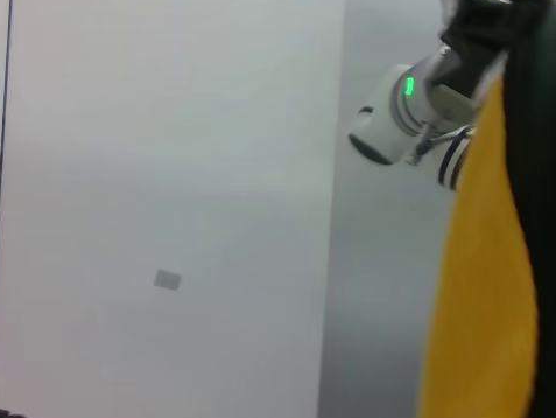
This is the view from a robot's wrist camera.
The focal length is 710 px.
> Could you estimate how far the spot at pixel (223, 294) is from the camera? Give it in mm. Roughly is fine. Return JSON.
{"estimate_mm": 842}
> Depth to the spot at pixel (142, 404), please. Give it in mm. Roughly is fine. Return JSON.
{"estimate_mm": 827}
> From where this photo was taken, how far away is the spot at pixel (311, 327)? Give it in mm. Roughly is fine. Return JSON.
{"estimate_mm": 867}
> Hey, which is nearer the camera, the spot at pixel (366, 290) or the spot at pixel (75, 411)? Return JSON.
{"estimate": "spot at pixel (75, 411)"}
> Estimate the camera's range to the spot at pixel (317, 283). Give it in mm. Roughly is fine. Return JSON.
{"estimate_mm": 867}
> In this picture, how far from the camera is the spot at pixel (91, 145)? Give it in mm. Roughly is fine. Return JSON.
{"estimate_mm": 804}
